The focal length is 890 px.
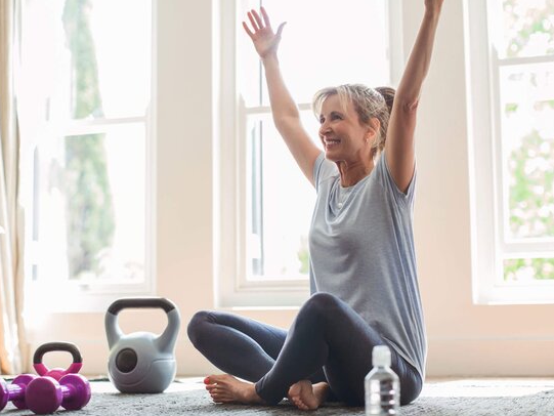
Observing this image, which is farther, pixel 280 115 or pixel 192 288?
pixel 192 288

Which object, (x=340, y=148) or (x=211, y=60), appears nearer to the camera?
(x=340, y=148)

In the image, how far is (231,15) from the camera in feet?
14.0

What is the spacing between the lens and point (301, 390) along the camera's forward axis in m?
2.23

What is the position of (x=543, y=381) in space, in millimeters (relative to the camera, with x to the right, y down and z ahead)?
(970, 632, 3288)

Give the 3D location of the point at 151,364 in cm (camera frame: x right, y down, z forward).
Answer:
(-40, 49, 280)

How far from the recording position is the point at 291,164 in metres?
4.25

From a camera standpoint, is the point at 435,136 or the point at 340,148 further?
the point at 435,136

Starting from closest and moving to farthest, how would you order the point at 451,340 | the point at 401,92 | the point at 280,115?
1. the point at 401,92
2. the point at 280,115
3. the point at 451,340

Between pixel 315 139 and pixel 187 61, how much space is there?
2.33 ft

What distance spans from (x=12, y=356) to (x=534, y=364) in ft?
7.62

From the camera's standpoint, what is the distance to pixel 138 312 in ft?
13.5

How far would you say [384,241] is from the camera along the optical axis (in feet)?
7.49

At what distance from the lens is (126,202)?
446cm

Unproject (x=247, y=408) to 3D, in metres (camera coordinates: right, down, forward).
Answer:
(-0.08, 0.51, 2.26)

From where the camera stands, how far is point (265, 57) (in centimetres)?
268

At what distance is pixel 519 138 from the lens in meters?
3.92

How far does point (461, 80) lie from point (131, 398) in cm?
203

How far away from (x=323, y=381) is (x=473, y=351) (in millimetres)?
1414

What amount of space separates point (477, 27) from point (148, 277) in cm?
192

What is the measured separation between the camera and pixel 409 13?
3.94 m

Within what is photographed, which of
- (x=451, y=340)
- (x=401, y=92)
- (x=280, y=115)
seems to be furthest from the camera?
(x=451, y=340)

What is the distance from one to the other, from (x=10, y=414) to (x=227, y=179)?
217 centimetres
